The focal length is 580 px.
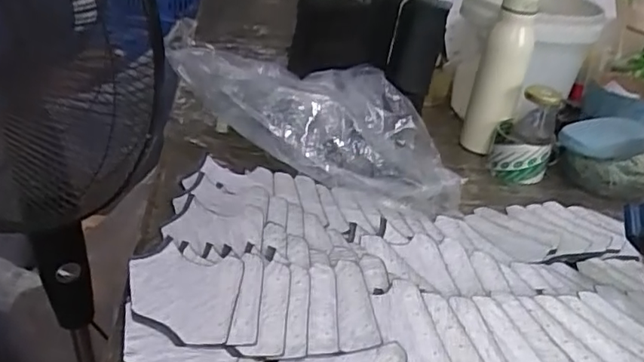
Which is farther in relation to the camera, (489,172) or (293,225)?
(489,172)

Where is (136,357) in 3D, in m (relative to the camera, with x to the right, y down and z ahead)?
(-0.148, 0.140, 0.464)

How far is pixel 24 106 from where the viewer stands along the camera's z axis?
0.578m

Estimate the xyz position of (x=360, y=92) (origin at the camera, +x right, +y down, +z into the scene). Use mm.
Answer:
(50, -115, 753)

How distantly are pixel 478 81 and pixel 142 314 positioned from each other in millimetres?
547

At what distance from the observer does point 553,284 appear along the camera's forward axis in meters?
0.593

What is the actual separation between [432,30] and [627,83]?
1.269ft

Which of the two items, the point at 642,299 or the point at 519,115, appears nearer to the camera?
the point at 642,299

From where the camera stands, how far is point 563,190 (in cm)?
79.6

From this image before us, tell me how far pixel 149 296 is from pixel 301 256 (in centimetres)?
14.6

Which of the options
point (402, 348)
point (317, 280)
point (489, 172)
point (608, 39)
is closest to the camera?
point (402, 348)

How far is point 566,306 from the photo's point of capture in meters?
0.552

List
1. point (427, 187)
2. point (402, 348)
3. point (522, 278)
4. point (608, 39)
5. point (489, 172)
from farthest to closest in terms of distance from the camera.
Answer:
point (608, 39), point (489, 172), point (427, 187), point (522, 278), point (402, 348)

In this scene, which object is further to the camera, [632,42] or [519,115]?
[632,42]

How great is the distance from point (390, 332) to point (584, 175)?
452 millimetres

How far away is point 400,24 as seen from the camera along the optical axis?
0.693 meters

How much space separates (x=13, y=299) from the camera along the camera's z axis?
86.6 centimetres

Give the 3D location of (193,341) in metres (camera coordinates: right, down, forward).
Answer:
(-0.106, 0.132, 0.478)

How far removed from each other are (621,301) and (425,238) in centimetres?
20.0

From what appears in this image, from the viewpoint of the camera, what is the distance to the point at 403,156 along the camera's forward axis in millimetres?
682

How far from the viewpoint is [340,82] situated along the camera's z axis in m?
0.799

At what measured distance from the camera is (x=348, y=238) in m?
0.623

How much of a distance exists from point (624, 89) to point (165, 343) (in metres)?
0.754
